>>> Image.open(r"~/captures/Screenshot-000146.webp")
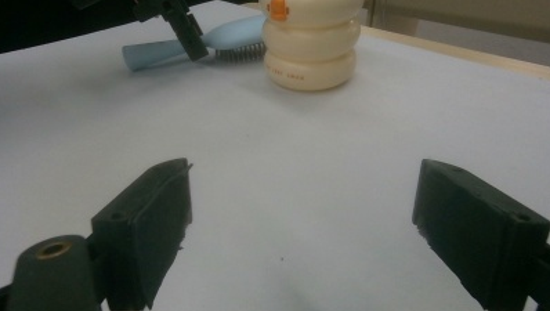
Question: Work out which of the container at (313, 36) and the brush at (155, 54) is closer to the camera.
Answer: The container

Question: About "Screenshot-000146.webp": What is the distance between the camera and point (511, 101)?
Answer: 29.1 centimeters

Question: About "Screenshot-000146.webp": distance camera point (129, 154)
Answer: 25.2 centimeters

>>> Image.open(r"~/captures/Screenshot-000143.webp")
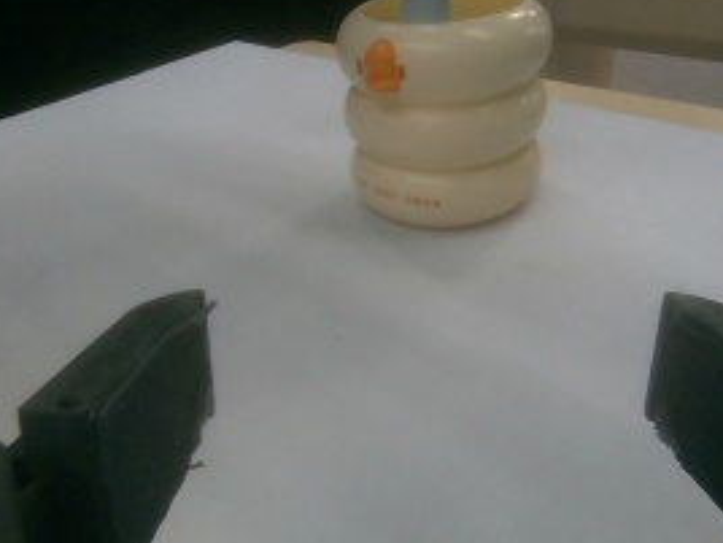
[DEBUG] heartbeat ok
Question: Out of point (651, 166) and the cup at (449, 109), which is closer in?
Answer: The cup at (449, 109)

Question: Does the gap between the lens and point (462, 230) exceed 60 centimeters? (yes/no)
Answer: No

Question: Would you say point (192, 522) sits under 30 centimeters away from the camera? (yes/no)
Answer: Yes

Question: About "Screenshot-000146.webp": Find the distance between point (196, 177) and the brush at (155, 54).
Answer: 22.1 centimeters

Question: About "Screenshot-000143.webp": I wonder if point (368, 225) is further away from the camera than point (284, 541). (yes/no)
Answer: Yes

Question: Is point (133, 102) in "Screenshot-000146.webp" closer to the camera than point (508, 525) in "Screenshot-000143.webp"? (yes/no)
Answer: No

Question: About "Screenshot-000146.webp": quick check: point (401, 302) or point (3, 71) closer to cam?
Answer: Point (401, 302)

